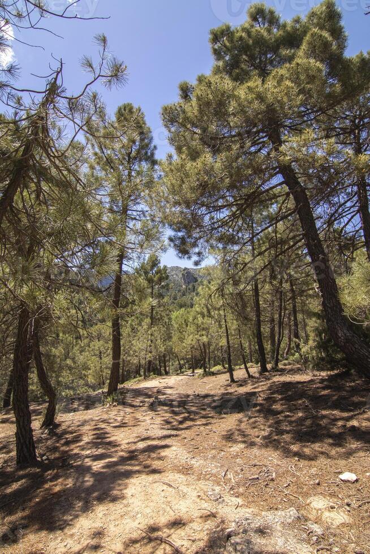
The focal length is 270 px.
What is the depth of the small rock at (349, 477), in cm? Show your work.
Edges: (338, 476), (358, 479)
Physical span: about 18.6 cm
Apparent span = sqrt((358 - 338)^2 + (479 - 476)^2) = 20 px
Depth = focal length * physical span / apparent span = 270 * 18.6 / 20 = 251.1 cm
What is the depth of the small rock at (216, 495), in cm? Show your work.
Edges: (211, 487), (221, 503)
Physical span: about 18.7 cm
Apparent span = sqrt((221 - 211)^2 + (503 - 487)^2) = 19 px
Depth = focal length * physical span / apparent span = 270 * 18.7 / 19 = 265.7 cm
